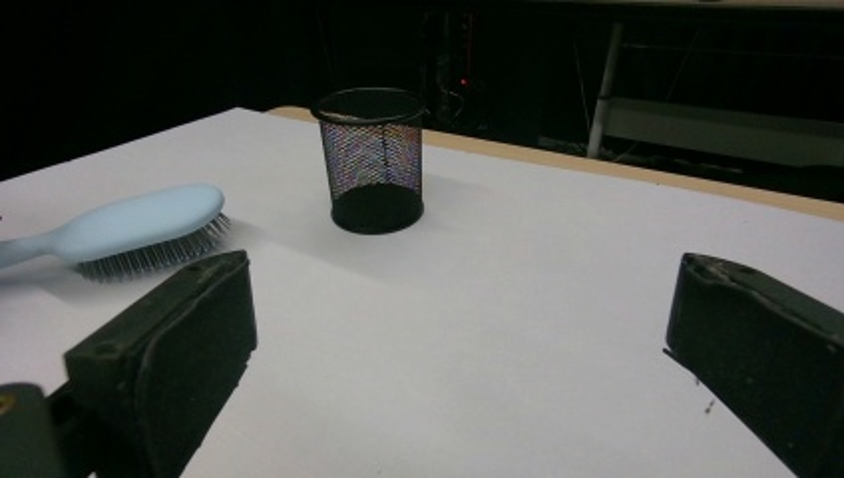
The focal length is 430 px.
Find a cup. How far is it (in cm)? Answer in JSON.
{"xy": [373, 162], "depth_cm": 32.5}
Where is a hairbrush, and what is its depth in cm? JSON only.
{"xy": [140, 228], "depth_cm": 30.7}
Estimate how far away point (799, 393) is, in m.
0.063
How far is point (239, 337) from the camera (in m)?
0.081
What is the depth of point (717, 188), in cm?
45.8
